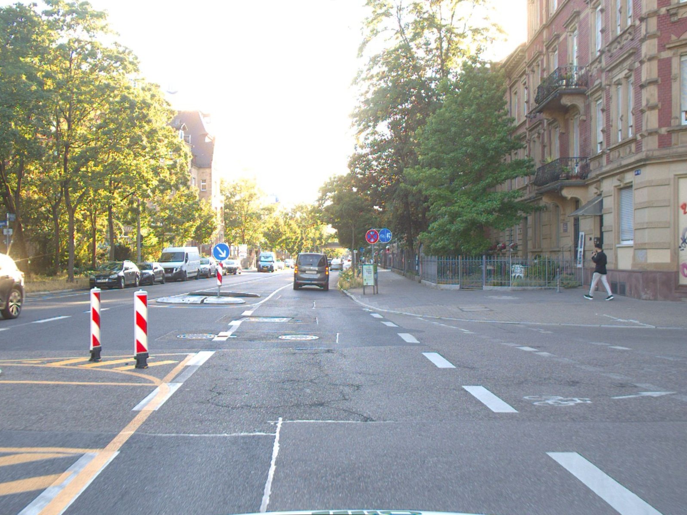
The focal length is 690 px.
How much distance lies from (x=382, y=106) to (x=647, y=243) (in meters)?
21.6

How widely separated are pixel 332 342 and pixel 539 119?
26129 mm

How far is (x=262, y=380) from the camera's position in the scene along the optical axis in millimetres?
8779

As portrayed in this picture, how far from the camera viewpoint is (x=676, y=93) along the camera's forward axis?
71.1ft

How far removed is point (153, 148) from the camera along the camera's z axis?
41.8 meters

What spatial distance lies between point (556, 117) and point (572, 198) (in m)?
3.71

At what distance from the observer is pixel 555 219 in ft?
111

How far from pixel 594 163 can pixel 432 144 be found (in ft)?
26.0

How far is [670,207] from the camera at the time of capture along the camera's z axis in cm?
2178

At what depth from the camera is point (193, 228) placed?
60892 mm

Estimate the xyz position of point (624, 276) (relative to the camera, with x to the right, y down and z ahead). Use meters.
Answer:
(9.58, 0.61, 23.84)

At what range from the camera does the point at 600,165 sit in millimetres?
27214

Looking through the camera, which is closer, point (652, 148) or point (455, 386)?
point (455, 386)

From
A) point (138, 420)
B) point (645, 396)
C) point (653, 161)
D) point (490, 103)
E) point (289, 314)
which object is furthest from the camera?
point (490, 103)

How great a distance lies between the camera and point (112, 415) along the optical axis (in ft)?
21.9

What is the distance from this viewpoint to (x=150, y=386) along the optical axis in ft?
27.0

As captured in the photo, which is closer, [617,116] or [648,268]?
[648,268]

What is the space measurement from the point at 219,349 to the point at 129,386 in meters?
3.49

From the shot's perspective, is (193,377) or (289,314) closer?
(193,377)

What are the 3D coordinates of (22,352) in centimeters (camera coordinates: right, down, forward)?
(-513, 146, 1099)

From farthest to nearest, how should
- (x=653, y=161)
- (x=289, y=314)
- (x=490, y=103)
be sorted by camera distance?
1. (x=490, y=103)
2. (x=653, y=161)
3. (x=289, y=314)

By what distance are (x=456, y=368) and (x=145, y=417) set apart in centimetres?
463

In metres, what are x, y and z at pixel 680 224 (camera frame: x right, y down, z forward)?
(10.45, -0.97, 21.68)
